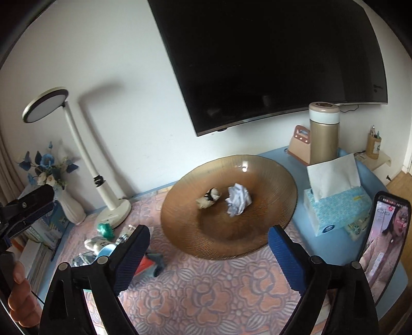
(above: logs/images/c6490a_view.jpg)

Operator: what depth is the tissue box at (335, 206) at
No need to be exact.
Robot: The camera is 217 millimeters from the tissue box at (335, 206).
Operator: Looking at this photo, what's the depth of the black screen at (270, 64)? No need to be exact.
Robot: Around 278 millimeters.
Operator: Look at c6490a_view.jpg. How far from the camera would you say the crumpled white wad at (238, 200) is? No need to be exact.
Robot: About 320 millimeters from the camera.
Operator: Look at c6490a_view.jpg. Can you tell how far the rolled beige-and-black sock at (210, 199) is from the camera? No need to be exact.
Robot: Around 360 millimeters.
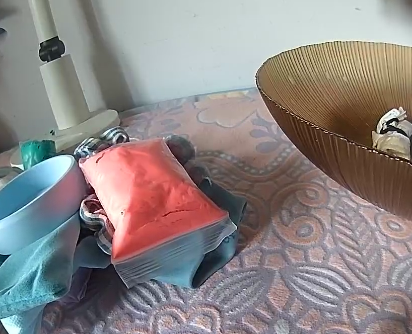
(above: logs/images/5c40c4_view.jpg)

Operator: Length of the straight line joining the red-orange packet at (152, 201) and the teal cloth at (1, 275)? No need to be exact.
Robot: Around 79 millimeters.
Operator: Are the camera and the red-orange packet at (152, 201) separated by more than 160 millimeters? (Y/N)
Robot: N
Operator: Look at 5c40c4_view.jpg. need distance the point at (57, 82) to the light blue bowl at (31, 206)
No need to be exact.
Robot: Estimated: 304 millimeters.
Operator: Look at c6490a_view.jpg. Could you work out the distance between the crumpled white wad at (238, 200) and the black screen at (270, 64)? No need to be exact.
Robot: Estimated: 329 millimeters.
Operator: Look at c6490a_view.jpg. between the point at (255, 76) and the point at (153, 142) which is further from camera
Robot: The point at (153, 142).
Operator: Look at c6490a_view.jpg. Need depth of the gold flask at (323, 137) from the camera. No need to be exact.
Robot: The gold flask at (323, 137) sits about 247 millimeters away.
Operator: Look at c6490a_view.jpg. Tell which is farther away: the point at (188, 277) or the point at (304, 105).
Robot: I think the point at (304, 105).
